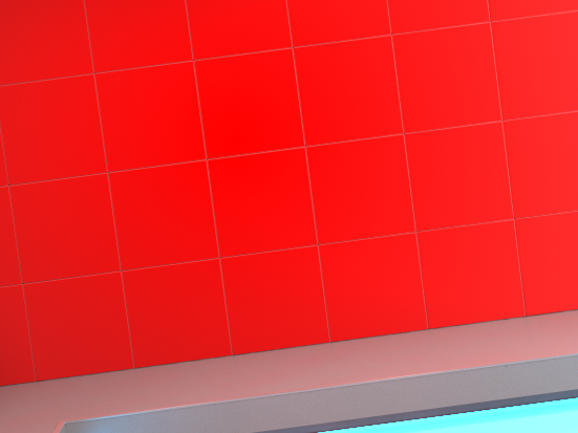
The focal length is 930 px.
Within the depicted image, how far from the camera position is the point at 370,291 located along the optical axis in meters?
4.74

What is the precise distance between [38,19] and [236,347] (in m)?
1.92

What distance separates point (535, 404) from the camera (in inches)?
166

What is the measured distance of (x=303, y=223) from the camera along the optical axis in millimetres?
4698

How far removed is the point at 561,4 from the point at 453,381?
200 centimetres

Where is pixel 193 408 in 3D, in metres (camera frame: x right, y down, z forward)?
(-0.40, 0.80, 3.93)

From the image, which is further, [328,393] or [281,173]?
[281,173]

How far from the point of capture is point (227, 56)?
461 centimetres

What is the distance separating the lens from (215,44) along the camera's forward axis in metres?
4.60

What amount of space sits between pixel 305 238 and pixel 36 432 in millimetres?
1630

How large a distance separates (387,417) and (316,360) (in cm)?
45

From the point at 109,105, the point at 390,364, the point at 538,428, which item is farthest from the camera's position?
the point at 109,105

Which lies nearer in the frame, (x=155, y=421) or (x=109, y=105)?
(x=155, y=421)

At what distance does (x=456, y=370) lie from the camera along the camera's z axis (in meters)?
3.98

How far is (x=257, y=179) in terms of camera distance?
4.67 metres

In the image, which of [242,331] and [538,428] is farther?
[242,331]

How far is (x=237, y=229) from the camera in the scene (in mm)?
4680

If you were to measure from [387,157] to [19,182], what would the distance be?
185 cm

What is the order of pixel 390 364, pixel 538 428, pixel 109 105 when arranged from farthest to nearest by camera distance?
pixel 109 105, pixel 390 364, pixel 538 428

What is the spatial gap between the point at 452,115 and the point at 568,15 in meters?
0.77

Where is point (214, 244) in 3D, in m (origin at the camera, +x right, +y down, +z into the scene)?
(-0.38, 0.14, 4.68)

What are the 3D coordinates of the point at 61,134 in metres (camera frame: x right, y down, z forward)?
(-1.14, -0.41, 4.59)

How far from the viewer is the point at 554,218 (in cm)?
477
